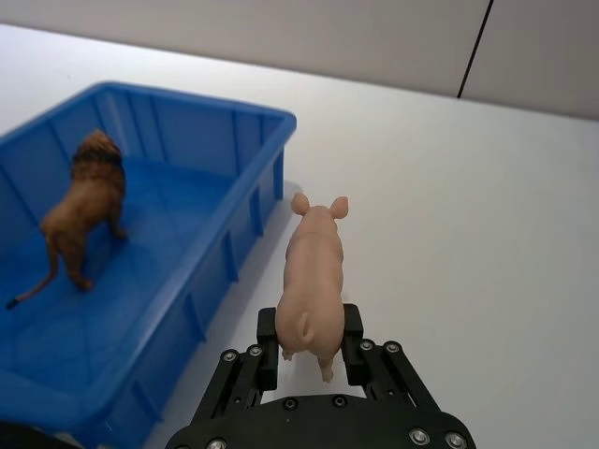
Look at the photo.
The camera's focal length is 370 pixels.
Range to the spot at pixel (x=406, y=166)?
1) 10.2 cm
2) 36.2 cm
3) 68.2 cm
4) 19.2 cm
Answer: 2) 36.2 cm
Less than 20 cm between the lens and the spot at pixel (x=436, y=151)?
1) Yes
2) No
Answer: 2) No
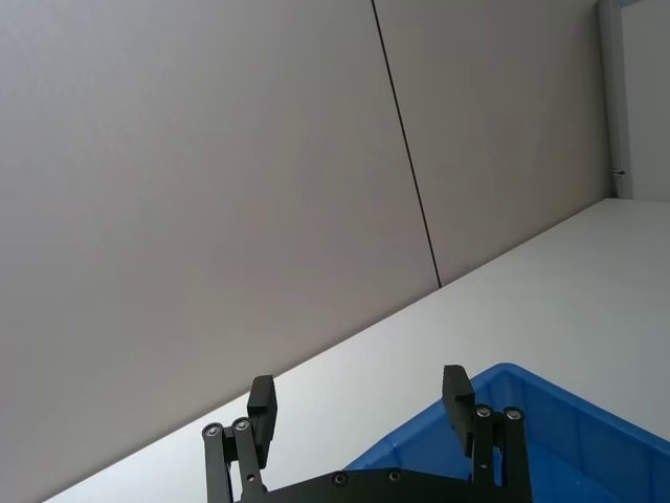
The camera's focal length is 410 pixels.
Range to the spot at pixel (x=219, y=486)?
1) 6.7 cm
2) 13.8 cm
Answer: 2) 13.8 cm
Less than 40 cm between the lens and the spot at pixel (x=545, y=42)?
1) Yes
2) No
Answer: 2) No
